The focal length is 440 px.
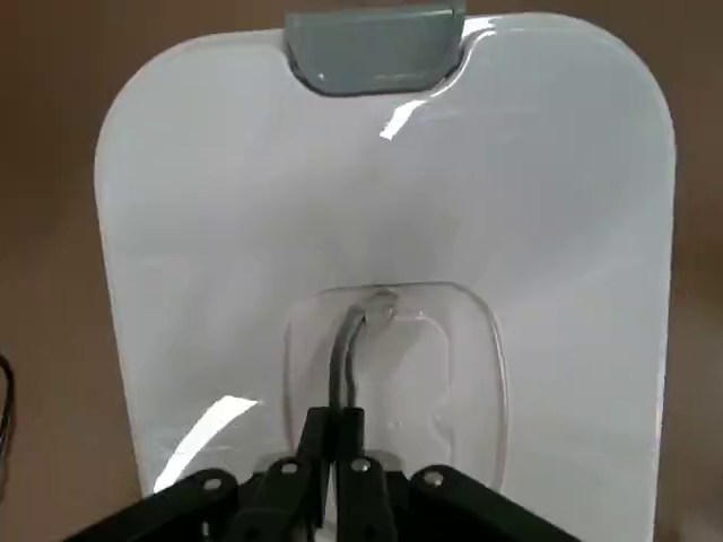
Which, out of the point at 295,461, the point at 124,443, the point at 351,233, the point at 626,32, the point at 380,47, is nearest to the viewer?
the point at 295,461

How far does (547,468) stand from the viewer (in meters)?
0.193

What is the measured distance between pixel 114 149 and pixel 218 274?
6.0 cm

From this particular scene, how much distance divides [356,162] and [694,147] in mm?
356

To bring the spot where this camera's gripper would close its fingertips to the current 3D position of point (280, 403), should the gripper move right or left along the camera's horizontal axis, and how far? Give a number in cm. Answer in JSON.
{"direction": "left", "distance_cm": 2.7}

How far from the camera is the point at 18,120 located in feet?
1.060

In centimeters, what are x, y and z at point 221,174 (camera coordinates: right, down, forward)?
(-5.4, -3.8, 16.9)

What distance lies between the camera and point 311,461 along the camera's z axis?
0.115 m

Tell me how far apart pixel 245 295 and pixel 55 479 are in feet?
1.217

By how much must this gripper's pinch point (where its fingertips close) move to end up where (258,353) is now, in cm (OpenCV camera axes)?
(-3.6, -2.0, 2.9)

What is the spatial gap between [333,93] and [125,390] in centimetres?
14.7

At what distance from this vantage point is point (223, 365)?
0.603ft

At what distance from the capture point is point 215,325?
0.595ft

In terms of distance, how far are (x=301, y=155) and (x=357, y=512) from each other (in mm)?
128

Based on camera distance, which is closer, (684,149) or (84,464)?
(684,149)

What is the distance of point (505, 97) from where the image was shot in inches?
6.60

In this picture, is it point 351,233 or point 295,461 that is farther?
point 351,233

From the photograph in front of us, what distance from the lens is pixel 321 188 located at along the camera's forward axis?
0.173 metres

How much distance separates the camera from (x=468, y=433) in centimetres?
19.3

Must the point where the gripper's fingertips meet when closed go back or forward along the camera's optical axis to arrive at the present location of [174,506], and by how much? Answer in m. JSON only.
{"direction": "back", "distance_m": 0.061}

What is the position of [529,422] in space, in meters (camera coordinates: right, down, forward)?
(0.073, 0.066, 0.192)

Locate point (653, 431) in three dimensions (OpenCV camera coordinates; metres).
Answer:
(0.128, 0.070, 0.191)

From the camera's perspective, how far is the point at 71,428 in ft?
1.279

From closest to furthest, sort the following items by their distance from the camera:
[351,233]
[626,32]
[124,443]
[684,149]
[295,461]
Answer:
1. [295,461]
2. [351,233]
3. [626,32]
4. [684,149]
5. [124,443]

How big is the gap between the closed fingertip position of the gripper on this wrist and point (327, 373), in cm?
3.5

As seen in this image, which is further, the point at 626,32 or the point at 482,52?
the point at 626,32

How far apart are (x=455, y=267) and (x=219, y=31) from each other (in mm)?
264
